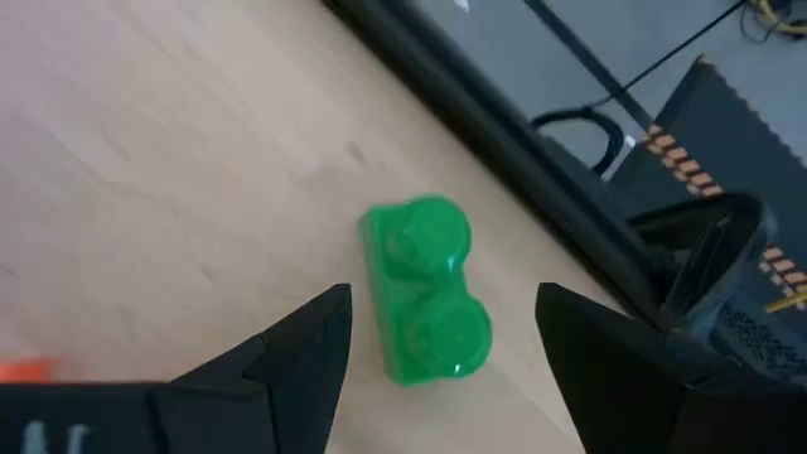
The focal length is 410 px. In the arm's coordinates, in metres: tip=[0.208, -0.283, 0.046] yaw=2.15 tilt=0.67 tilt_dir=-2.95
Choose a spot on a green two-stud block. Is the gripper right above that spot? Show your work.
Green two-stud block: at (426, 293)
Where the gripper would land: (437, 301)
Offset right in the image ≈ 0.001 m
Offset up in the image ≈ 0.003 m
Image right, in the arm's axes = (cos(yaw), sin(yaw)) = (cos(2.15), sin(2.15)) = (-0.547, 0.837)
Image up, in the arm's axes = (-sin(yaw), cos(yaw)) = (-0.837, -0.547)
Move = offset right × image right + offset up × image up = 0.001 × (-0.547, 0.837) + 0.003 × (-0.837, -0.547) = (-0.003, -0.001) m
Target = tip + move = (0.208, -0.283) + (-0.003, -0.001) = (0.205, -0.284) m
Distance to move = √((-0.003)² + (-0.001)²) = 0.003 m
Lined up (within 0.02 m)? 0.003 < 0.02, so yes
